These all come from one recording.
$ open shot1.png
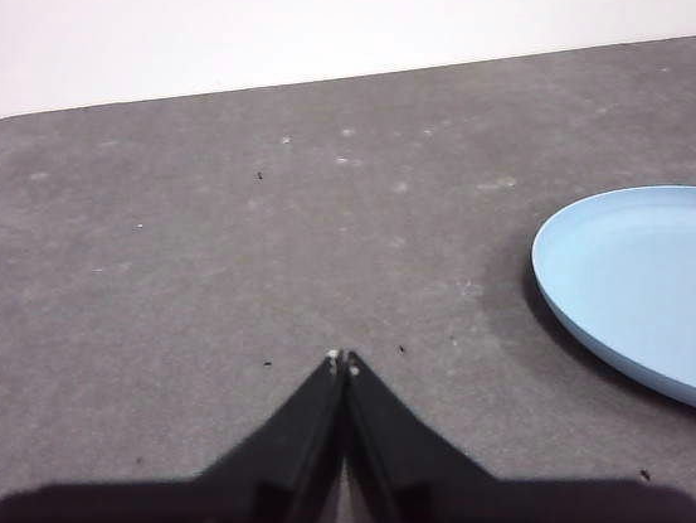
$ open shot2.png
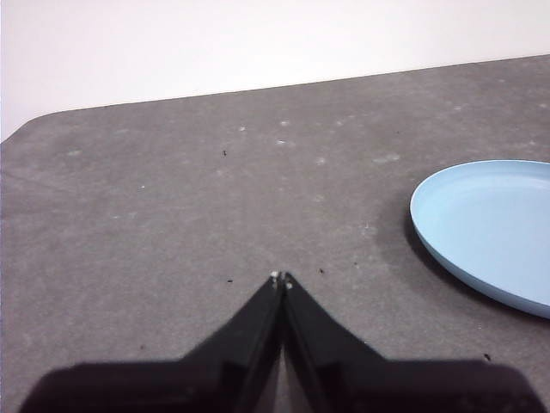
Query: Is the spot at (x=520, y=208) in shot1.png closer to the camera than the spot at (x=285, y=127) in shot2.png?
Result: yep
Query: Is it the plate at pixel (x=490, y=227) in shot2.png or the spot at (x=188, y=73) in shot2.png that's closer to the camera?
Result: the plate at pixel (x=490, y=227) in shot2.png
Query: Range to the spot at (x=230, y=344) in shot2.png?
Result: 8.5 cm
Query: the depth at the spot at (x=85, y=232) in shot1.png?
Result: 44.4 cm
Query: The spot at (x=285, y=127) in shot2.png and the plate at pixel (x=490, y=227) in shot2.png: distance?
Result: 32.5 cm
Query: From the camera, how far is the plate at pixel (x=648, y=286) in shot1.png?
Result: 33.6 cm
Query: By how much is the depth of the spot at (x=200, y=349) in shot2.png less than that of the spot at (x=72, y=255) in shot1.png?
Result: 33.3 cm
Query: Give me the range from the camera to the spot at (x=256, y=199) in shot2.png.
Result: 41.2 cm
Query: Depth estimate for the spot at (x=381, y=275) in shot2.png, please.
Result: 30.2 cm
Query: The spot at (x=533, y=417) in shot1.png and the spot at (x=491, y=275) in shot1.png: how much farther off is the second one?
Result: 9.6 cm
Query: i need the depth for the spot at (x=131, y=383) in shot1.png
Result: 30.2 cm
